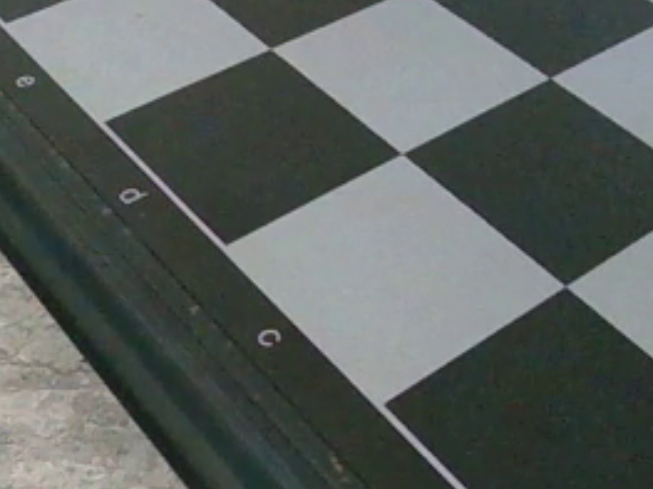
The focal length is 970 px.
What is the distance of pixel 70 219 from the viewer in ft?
0.54

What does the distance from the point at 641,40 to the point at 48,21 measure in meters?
0.12

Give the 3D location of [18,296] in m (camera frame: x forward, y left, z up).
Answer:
(0.204, 0.067, -0.011)

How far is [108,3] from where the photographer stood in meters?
0.21

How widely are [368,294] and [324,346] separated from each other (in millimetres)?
13

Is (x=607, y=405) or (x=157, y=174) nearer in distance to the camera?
(x=607, y=405)

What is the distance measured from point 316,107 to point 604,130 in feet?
0.18

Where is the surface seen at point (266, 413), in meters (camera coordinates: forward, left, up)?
(0.142, 0.009, -0.025)

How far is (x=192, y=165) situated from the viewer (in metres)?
0.18

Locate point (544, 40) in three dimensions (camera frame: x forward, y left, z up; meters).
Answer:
(0.212, -0.045, 0.042)

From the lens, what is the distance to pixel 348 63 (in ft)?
0.66

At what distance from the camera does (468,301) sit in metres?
0.16

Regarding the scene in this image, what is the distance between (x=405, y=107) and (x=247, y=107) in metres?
0.03

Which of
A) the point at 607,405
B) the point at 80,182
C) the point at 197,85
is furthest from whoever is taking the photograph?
the point at 197,85

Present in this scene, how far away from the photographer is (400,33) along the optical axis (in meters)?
0.21

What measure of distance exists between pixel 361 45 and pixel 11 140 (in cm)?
7.4

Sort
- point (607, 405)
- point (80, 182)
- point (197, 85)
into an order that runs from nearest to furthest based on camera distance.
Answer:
point (607, 405), point (80, 182), point (197, 85)

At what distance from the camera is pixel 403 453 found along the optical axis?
0.14m

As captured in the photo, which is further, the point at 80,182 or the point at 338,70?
the point at 338,70

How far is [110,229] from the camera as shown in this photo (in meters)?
0.17

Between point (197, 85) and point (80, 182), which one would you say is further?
point (197, 85)

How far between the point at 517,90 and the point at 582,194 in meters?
0.03

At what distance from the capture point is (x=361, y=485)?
0.442 feet
